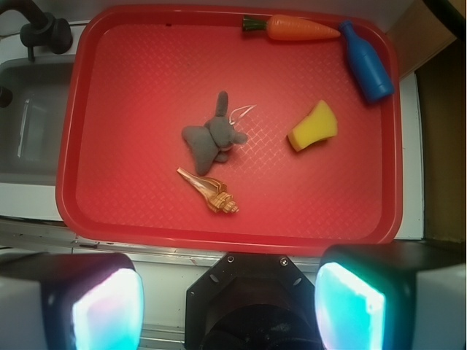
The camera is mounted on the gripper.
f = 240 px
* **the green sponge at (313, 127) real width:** 3.3 centimeters.
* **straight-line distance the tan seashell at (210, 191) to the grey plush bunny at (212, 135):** 6.1 centimeters.
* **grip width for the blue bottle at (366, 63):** 3.4 centimeters.
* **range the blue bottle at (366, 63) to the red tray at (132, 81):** 29.0 centimeters.
